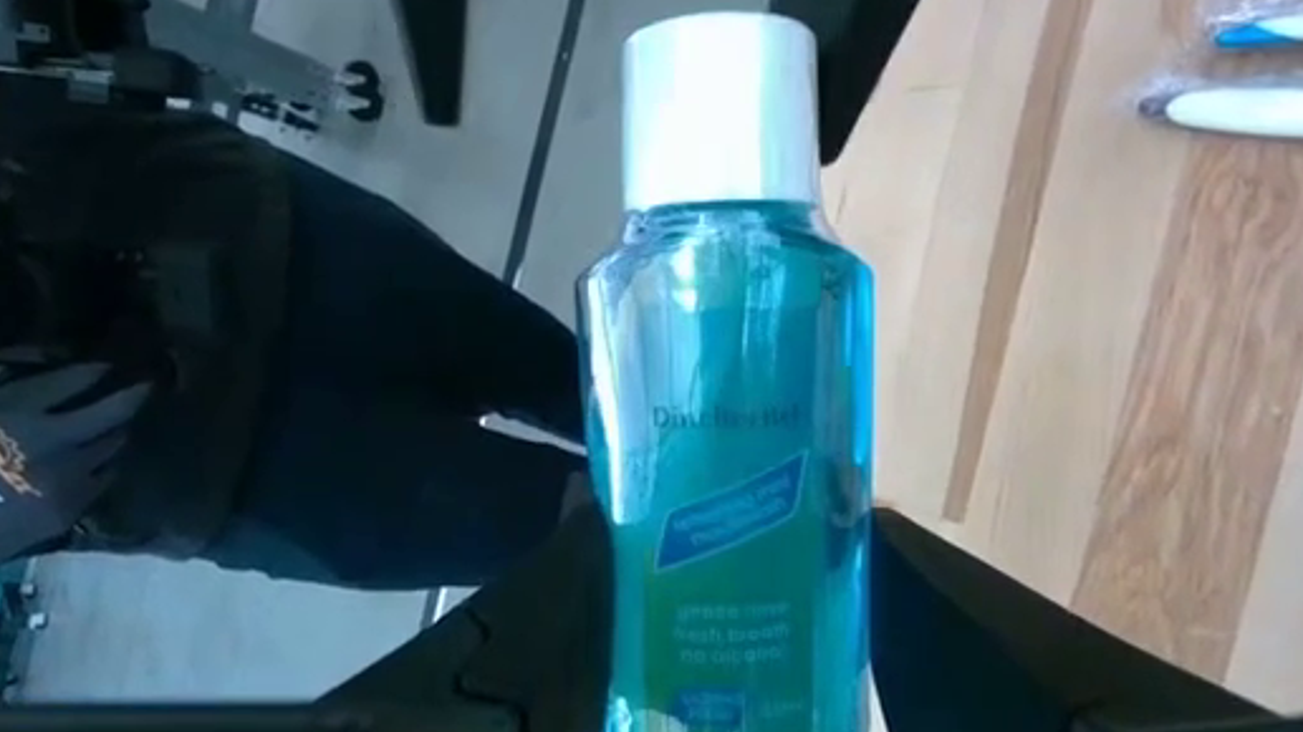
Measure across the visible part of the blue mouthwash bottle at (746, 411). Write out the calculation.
Physical span ≈ 3.2 cm
Endpoints: (587, 411), (872, 411)
Apparent span = 872 - 587 = 285 px
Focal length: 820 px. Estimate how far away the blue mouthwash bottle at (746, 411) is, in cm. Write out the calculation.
Depth = focal length · physical span / apparent span = 820 · 3.2 / 285 = 9.2 cm
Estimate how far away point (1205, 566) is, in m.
0.250
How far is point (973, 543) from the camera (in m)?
0.302
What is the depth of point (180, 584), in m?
3.184
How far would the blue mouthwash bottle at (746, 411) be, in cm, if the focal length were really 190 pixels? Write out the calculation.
Depth = focal length · physical span / apparent span = 190 · 3.2 / 285 = 2.1 cm
